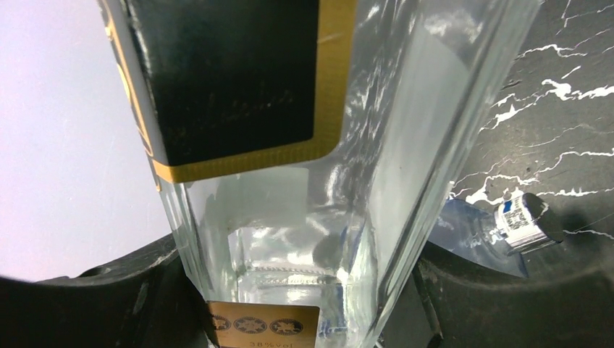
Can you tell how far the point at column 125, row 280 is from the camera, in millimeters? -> about 67 mm
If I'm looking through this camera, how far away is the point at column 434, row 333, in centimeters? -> about 7.6 cm
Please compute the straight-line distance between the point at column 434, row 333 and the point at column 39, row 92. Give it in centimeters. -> about 67.3 cm
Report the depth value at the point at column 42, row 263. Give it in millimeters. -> about 472 mm
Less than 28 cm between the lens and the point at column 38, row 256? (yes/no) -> no
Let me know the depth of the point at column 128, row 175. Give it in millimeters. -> about 557 mm
